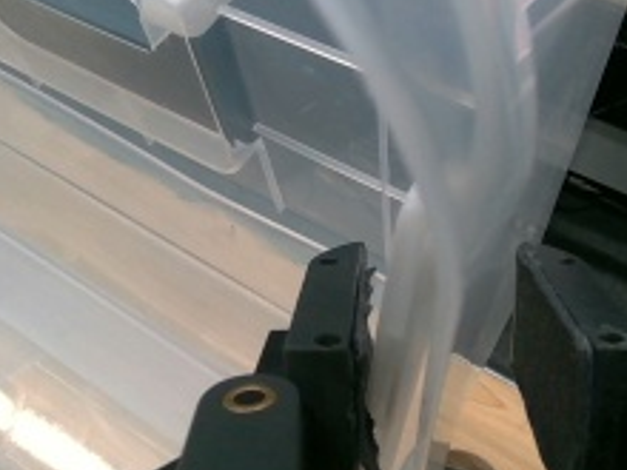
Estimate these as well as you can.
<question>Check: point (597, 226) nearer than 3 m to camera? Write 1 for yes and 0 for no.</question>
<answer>1</answer>
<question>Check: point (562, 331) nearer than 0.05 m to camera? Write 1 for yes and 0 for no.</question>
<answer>0</answer>
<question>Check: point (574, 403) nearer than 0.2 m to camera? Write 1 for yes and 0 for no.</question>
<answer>1</answer>
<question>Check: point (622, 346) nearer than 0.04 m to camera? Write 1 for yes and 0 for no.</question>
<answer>0</answer>
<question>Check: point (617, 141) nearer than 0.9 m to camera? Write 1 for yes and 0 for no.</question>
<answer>0</answer>
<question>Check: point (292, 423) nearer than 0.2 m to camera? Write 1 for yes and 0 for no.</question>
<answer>1</answer>
